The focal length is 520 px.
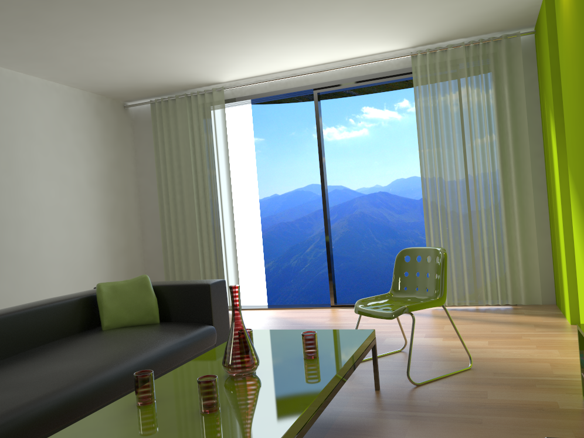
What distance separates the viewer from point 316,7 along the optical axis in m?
4.02

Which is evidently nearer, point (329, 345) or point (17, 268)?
point (329, 345)

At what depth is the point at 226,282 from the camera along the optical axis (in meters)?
6.07

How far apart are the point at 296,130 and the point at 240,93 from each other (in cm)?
599

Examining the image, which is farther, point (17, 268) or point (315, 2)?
point (17, 268)

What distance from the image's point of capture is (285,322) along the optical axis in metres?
5.15

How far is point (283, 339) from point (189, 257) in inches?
136

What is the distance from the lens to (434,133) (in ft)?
16.9

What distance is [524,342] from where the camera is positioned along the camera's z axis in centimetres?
374

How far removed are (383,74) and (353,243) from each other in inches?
266

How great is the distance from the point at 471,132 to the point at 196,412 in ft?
13.4

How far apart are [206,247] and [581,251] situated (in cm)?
398

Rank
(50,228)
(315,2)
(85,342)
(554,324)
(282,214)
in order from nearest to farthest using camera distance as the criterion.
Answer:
(85,342)
(315,2)
(554,324)
(50,228)
(282,214)

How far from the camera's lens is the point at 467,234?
5.09 meters

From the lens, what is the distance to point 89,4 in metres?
3.65

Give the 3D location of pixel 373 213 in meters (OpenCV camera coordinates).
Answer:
(1.85, -0.12, 11.75)

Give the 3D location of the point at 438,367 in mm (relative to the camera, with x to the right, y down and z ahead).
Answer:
(931, 948, 3304)

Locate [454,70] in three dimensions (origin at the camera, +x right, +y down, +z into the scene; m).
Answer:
(1.59, -1.46, 5.09)

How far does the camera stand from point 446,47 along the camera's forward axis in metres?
5.11

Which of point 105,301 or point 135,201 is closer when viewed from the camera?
point 105,301

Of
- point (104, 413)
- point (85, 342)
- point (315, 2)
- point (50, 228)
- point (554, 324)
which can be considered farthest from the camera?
point (50, 228)

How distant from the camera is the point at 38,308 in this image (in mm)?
3173

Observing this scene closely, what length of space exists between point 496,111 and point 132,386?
4.06m
